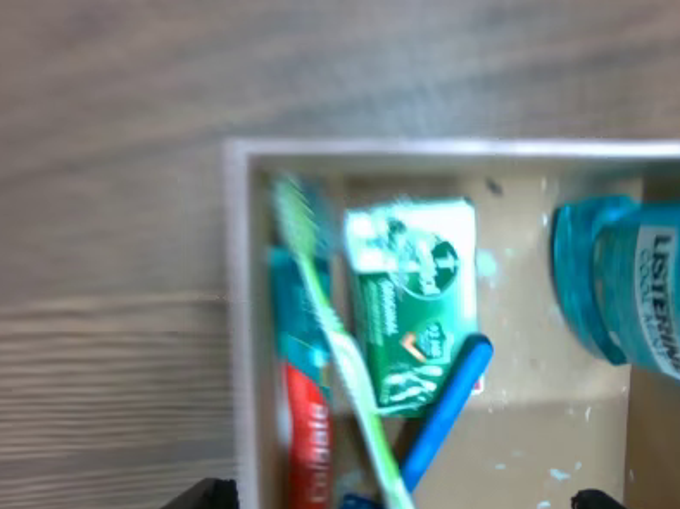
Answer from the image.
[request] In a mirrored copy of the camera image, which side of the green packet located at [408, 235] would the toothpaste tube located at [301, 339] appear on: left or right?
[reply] right
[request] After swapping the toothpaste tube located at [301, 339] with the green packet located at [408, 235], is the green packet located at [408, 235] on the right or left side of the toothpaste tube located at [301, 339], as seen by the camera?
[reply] left
